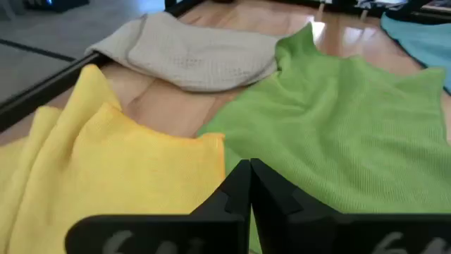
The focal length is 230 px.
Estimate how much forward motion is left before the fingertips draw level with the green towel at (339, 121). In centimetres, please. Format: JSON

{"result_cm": 18.3}

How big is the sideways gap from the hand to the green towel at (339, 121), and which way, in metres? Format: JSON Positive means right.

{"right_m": 0.133}

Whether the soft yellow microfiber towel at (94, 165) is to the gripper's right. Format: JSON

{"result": false}

